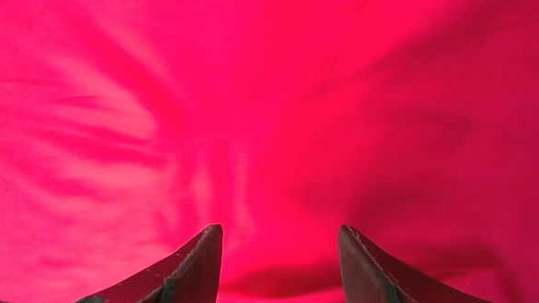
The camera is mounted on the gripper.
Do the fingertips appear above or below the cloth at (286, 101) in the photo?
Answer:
Below.
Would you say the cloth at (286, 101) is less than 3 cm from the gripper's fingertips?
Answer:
Nope.
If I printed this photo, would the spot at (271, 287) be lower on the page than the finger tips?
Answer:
Yep.
